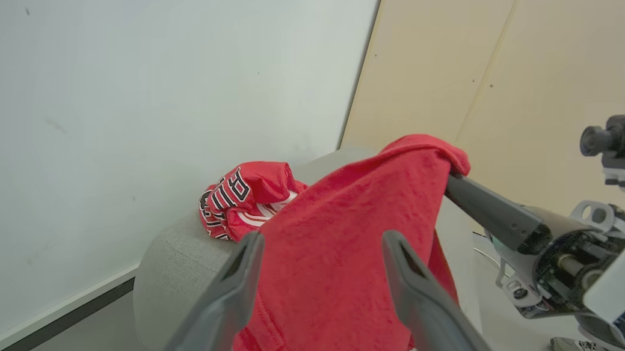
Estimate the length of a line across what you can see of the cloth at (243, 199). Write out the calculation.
Real size: about 16.5 cm
Endpoints: (205, 228), (289, 167)
Size in the image = sqrt((289 - 205)^2 + (228 - 167)^2) = 104 px
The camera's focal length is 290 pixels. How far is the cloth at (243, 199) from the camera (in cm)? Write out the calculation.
Distance = focal length * real size / size in the image = 290 * 16.5 / 104 = 46.0 cm
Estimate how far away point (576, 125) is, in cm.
127.9
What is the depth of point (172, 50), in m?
0.589
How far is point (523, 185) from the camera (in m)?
1.478
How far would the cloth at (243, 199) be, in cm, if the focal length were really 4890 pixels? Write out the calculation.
Distance = focal length * real size / size in the image = 4890 * 16.5 / 104 = 775.8 cm
